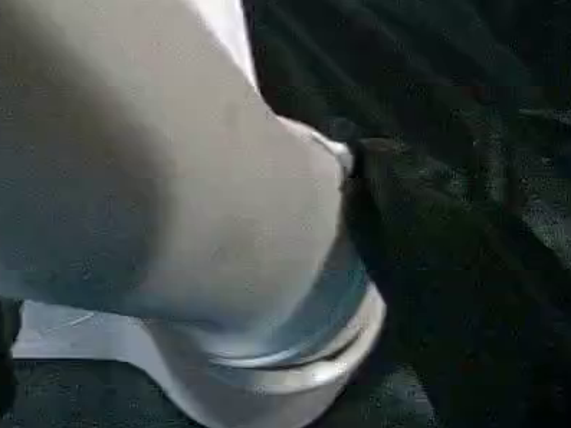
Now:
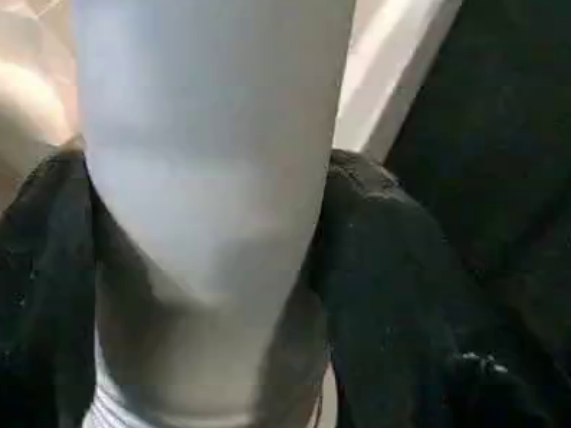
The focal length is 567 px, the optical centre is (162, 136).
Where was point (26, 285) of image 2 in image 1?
on the gripper
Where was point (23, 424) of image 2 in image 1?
on the gripper
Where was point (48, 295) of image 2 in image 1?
on the gripper
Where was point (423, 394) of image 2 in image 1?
on the gripper
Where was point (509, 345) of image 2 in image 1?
on the gripper
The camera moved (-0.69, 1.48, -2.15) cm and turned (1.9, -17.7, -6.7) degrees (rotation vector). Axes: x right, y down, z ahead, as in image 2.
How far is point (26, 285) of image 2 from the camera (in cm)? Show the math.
In image 1: it moves with the camera, so can't triangulate
Depth ≈ 6.8 cm
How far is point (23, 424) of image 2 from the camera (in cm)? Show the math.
In image 1: it moves with the camera, so can't triangulate
Depth ≈ 6.2 cm
